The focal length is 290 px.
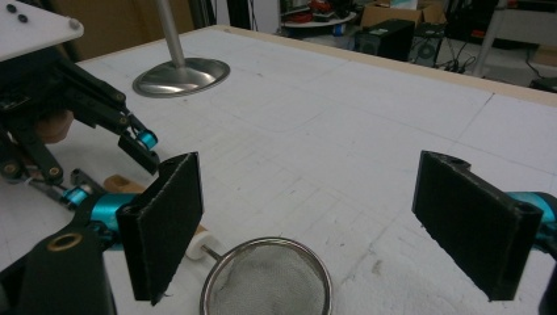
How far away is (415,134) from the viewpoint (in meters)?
0.28

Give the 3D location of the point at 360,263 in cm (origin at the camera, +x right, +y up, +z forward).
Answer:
(5.1, -6.5, 17.5)

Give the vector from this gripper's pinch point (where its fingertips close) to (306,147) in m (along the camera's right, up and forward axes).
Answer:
(0.018, 0.015, 0.162)

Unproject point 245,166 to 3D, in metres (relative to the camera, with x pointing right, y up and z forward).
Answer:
(-0.030, -0.008, 0.257)

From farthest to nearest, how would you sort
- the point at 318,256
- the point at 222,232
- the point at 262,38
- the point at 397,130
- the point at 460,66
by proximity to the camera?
the point at 460,66 → the point at 262,38 → the point at 397,130 → the point at 222,232 → the point at 318,256

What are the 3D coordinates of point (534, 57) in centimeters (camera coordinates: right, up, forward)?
(187.7, 73.4, 208.3)

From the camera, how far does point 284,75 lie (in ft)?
1.38

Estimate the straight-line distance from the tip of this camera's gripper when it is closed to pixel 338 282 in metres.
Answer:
0.09

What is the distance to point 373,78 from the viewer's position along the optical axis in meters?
0.39

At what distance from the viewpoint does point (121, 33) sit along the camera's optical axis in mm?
1648

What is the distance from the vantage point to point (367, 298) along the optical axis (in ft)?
0.52

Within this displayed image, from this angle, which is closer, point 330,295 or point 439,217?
point 439,217

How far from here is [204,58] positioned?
19.04 inches

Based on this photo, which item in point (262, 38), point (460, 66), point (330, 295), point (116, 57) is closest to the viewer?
point (330, 295)

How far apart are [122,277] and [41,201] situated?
124mm

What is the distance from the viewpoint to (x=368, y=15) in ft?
8.57

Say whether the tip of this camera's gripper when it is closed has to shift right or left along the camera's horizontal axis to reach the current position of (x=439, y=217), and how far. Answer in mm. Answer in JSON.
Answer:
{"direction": "right", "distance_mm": 43}

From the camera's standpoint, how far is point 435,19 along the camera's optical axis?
2426 millimetres

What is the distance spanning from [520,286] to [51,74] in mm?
333

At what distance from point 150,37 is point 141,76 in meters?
1.55

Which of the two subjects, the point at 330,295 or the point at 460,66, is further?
the point at 460,66

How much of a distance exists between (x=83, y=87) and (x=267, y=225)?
7.06 inches

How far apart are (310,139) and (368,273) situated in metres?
0.15

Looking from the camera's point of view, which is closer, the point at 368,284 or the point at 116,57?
the point at 368,284

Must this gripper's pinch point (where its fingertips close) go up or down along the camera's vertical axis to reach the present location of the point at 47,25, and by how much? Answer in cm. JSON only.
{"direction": "up", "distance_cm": 8.9}

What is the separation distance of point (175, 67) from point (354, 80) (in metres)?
0.27

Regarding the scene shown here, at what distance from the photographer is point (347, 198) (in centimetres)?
21.8
